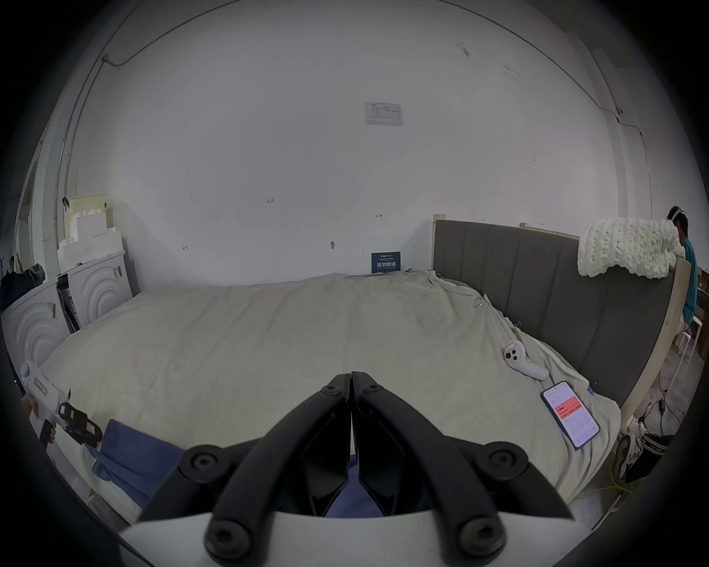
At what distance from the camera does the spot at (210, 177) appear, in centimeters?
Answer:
95.9 cm
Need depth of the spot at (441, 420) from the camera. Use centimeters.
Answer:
30.0 cm
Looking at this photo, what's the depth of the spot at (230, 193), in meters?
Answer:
1.013 m
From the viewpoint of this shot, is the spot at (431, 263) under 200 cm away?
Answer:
yes
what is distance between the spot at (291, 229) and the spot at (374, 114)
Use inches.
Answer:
33.1 in
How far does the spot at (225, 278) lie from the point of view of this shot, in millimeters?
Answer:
1156 mm
